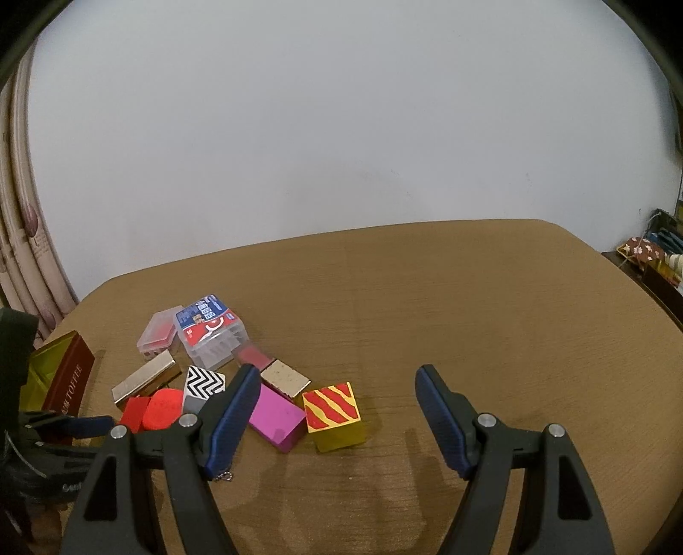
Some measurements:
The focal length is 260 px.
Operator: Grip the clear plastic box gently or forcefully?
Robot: Gently
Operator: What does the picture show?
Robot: A robot gripper faces a brown tabletop with a cluster of colorful blocks and small boxes on its left side, in front of a plain pale wall.
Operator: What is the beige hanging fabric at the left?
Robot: Curtain
Operator: whats closer to the camera the striped yellow cube at (335, 414) or the spot at pixel (437, 138)
Robot: The striped yellow cube at (335, 414), by the look of it.
Operator: How far does the spot at pixel (433, 157) sit from the striped yellow cube at (335, 414)? A rough figure will do.
Robot: About 444 mm.
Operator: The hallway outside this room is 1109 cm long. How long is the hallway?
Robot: The hallway is 1109 cm long.
